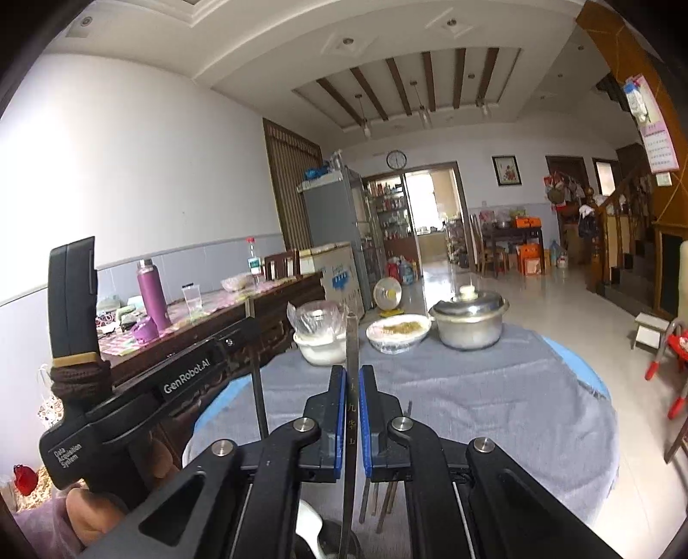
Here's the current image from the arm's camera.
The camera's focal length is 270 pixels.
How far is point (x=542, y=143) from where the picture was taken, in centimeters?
Somewhere near 322.8 centimeters.
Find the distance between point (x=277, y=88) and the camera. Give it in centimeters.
About 204.1 centimeters from the camera.
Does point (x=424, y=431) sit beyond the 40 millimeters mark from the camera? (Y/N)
Y
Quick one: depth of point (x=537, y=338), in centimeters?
56.7 centimeters, roughly.
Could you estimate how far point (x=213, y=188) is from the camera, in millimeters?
1832 millimeters from the camera.
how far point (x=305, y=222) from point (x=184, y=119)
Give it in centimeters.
I'd say 205.3 centimeters.
